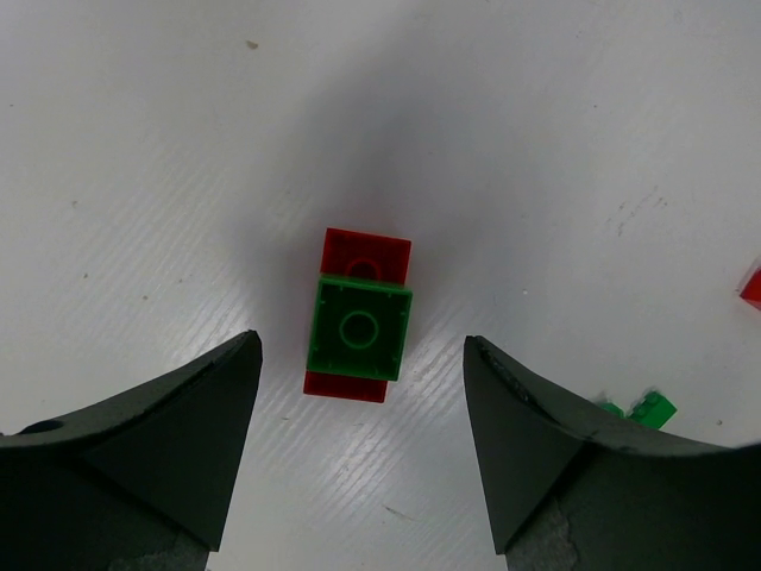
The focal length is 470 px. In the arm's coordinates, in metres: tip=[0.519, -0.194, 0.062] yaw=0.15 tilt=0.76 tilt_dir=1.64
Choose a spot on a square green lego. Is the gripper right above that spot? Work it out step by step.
Square green lego: pixel (360, 314)
Going straight down, the gripper lands at: (359, 337)
Error right in the image ~ 0.001 m
Error up in the image ~ 0.008 m
Image right, in the arm's axes = (cos(yaw), sin(yaw)) = (cos(0.15), sin(0.15)) = (0.989, 0.149)
Image up, in the arm's axes = (-sin(yaw), cos(yaw)) = (-0.149, 0.989)
Move = error right * image right + error up * image up = 0.001 * (0.989, 0.149) + 0.008 * (-0.149, 0.989) = (0.000, 0.008) m
New position = tip + move = (0.519, -0.194) + (0.000, 0.008) = (0.519, -0.186) m
Distance to move = sqrt(0.000**2 + 0.008**2) = 0.008 m
Lined up (within 0.02 m)? 0.008 < 0.02, so yes
